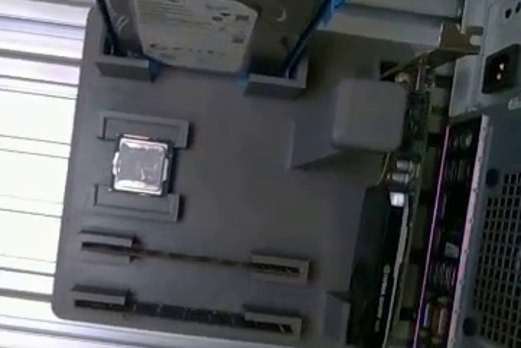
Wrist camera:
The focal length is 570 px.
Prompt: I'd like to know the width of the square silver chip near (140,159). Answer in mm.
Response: roughly 36 millimeters

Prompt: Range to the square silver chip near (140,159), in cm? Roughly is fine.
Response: roughly 36 centimeters

